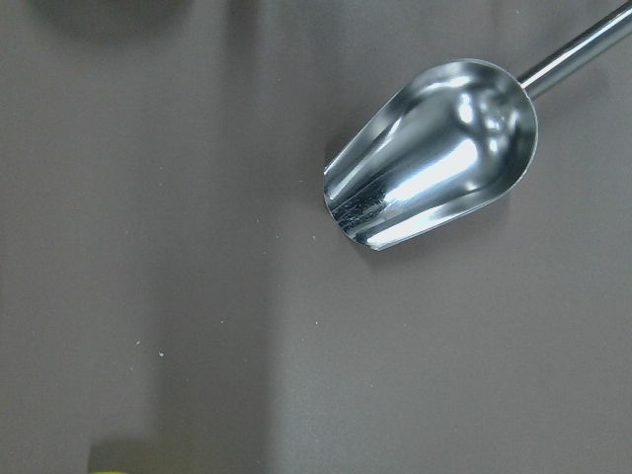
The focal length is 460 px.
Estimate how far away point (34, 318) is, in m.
0.34
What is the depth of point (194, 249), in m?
0.34
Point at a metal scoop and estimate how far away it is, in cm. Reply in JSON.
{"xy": [434, 152], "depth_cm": 31.3}
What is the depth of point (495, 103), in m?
0.30
